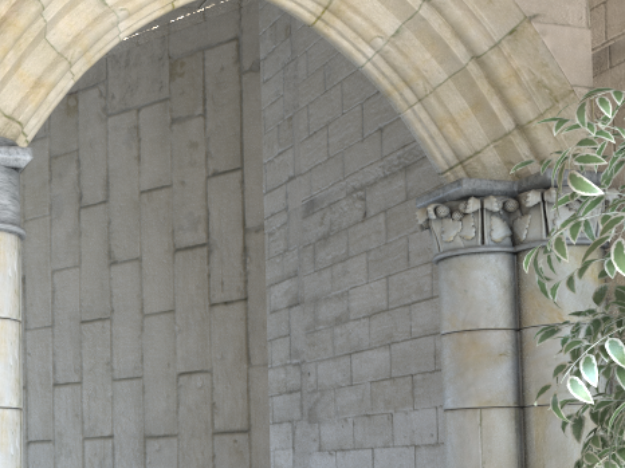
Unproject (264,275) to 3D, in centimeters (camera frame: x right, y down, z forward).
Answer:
(-24, 21, 599)

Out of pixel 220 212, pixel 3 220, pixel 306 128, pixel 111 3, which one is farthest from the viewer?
pixel 220 212

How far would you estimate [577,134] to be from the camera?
3.72 meters

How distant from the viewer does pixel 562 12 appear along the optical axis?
3.78 meters

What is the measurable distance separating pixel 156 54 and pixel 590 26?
333 centimetres

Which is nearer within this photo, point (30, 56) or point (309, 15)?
point (30, 56)

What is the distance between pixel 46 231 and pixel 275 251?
182 centimetres

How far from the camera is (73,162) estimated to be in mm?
6969

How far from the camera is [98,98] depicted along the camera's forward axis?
22.7 ft

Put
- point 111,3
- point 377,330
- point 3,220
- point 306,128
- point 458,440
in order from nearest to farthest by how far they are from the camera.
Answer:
1. point 3,220
2. point 111,3
3. point 458,440
4. point 377,330
5. point 306,128

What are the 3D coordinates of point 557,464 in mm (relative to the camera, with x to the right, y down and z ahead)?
(702, 663, 3462)

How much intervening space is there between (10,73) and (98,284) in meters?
3.68

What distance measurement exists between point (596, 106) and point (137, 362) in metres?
3.39

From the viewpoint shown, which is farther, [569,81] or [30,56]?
[569,81]

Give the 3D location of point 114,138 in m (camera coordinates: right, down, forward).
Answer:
(-1.12, -0.54, 6.78)

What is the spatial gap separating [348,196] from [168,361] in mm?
1647

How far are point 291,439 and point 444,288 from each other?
2106mm

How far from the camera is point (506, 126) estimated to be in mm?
3710

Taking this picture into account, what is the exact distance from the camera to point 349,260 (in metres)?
5.16

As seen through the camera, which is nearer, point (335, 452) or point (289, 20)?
point (335, 452)

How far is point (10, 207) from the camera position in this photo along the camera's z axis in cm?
307

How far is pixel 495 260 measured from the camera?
11.9 feet

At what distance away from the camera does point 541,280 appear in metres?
2.54
